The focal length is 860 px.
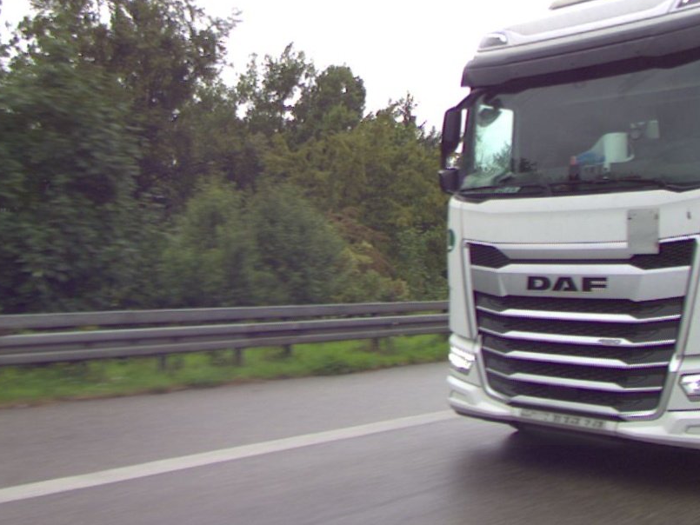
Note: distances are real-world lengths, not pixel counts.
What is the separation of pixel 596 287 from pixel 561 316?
1.45 ft

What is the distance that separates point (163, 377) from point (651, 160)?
6.07 meters

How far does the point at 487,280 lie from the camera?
7.18 metres

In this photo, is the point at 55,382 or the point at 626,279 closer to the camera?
the point at 626,279

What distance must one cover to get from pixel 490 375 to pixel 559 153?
2316 millimetres

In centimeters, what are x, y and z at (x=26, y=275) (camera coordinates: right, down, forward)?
(-508, 21, 1297)

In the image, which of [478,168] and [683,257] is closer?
[683,257]

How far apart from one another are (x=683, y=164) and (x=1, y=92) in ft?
33.6

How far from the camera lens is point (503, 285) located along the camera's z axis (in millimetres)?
7104

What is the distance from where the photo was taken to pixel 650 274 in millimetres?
6334

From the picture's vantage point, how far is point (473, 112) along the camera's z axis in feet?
26.0

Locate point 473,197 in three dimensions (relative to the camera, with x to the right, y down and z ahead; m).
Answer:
(1.00, -0.52, 7.45)

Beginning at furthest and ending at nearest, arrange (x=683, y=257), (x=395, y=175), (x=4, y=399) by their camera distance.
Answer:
1. (x=395, y=175)
2. (x=4, y=399)
3. (x=683, y=257)

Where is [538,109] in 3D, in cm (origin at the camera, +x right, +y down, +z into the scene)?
(172, -137, 841)

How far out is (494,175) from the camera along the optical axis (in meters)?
7.48

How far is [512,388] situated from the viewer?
7.06 m

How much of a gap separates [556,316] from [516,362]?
1.64 feet

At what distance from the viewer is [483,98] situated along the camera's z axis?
23.9 feet

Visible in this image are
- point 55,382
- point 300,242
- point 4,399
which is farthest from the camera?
point 300,242

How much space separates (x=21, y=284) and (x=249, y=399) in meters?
5.32

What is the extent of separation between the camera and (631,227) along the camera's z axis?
6456mm

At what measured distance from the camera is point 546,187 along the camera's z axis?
22.7ft

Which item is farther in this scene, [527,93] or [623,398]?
[527,93]
